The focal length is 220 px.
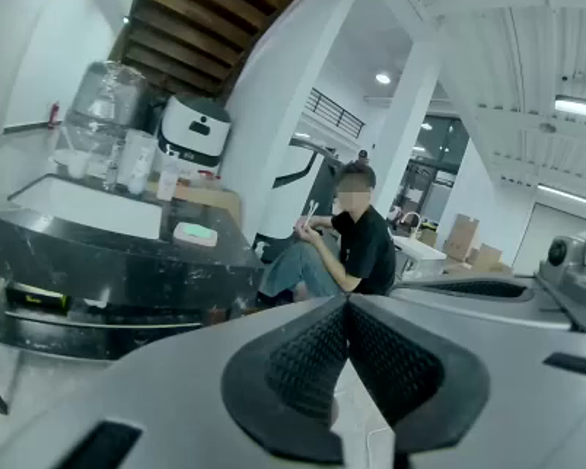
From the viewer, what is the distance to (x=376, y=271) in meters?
1.055

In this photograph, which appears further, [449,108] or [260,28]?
[449,108]

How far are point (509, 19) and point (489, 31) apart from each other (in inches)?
10.60

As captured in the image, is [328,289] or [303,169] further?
[303,169]

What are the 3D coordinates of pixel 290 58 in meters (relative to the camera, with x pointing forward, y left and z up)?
(1.295, 0.073, 1.258)

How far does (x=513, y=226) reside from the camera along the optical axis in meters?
4.047

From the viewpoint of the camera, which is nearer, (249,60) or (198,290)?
(198,290)

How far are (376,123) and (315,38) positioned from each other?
6431 millimetres

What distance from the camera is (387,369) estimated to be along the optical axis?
0.076 metres

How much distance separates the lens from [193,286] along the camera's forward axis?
0.587 meters

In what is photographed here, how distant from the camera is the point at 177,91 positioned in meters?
2.241

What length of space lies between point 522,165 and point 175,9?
19.623 ft

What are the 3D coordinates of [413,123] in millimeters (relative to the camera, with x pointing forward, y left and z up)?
(1420, -943, 875)

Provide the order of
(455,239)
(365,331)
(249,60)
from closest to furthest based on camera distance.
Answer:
1. (365,331)
2. (249,60)
3. (455,239)

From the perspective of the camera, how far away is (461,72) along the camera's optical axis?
61.51 inches

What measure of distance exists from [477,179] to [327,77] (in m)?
5.383

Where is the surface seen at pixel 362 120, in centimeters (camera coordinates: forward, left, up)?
(616.9, -214.9, 366.7)

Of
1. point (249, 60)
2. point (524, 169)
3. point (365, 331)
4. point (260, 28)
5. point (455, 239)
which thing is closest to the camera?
point (365, 331)

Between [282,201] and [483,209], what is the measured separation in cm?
607.4

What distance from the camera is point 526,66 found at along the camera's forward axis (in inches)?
36.28

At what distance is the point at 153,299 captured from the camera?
552 millimetres

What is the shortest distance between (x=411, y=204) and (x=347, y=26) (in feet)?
17.617

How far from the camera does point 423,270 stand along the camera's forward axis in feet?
7.169
